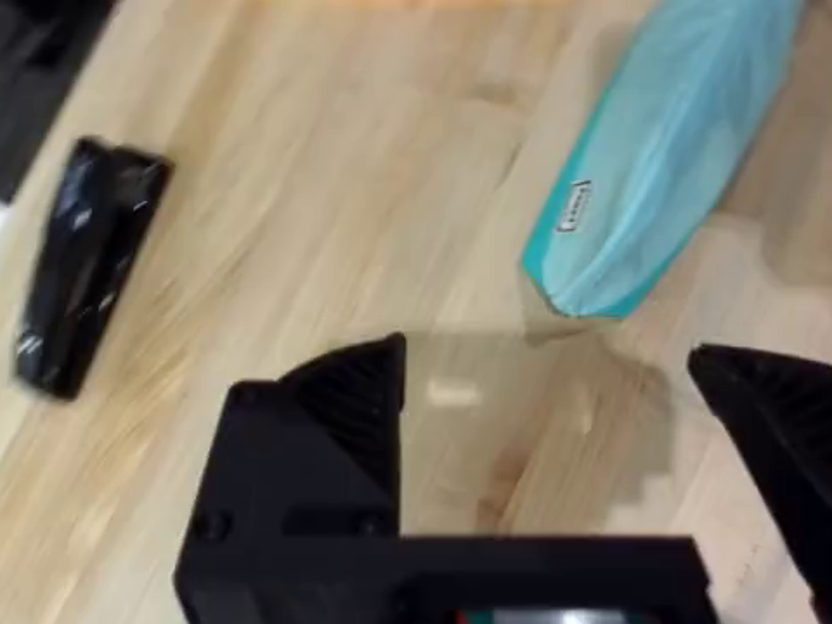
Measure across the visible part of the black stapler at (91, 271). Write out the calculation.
Physical span ~ 5.9 cm
Edges: (41, 251), (123, 284)
Span in pixels = sqrt((123 - 41)**2 + (284 - 251)**2) = 88 px
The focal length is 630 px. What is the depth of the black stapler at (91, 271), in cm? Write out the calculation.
Depth = focal length * physical span / span in pixels = 630 * 5.9 / 88 = 42.2 cm
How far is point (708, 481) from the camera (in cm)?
37.9
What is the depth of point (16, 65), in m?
1.517
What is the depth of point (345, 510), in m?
0.129
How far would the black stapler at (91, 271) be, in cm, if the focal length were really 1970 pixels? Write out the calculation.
Depth = focal length * physical span / span in pixels = 1970 * 5.9 / 88 = 132.1 cm
